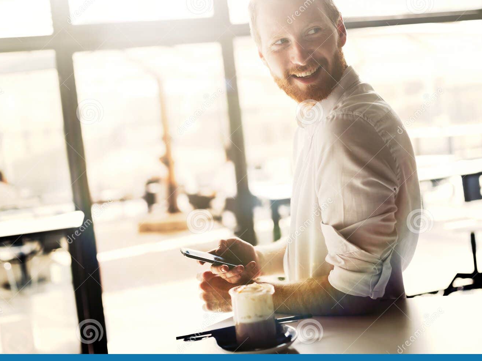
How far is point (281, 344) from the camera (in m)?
0.931
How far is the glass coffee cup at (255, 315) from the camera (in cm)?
94.8
